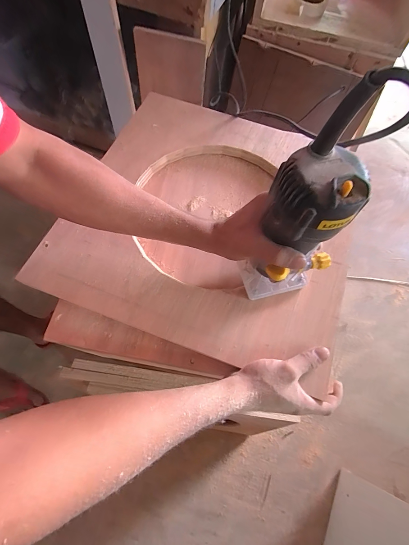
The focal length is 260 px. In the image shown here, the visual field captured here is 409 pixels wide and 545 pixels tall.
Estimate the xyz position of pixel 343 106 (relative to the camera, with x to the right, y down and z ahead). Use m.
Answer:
(0.096, -0.115, 0.179)

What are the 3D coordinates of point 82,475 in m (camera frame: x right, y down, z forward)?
(-0.083, 0.138, 0.175)

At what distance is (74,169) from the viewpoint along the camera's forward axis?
0.293 meters

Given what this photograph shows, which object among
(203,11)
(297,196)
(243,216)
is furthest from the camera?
(203,11)

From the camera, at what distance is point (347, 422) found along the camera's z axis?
93.5 centimetres

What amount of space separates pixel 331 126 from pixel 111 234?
318 mm

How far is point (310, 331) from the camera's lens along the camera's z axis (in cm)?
36.1

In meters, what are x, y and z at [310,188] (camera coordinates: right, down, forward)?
(0.084, -0.067, 0.205)

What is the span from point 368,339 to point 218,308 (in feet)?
3.221

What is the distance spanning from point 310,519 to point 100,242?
1056 millimetres

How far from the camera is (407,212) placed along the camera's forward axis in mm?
1362

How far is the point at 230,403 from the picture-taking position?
11.05 inches

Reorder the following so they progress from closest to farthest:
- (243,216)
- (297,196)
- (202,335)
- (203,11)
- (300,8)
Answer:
1. (297,196)
2. (243,216)
3. (202,335)
4. (203,11)
5. (300,8)

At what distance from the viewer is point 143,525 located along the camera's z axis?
78.7cm

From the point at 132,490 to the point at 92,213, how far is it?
0.918 metres

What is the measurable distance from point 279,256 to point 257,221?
0.051 metres

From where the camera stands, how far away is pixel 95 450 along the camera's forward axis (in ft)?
0.609

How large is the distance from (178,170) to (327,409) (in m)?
0.444

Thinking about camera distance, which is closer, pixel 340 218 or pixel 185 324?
pixel 340 218

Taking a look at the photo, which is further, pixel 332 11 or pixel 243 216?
pixel 332 11

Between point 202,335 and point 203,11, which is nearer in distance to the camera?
point 202,335

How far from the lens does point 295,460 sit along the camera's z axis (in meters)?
0.877

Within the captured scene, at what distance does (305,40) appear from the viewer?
712mm
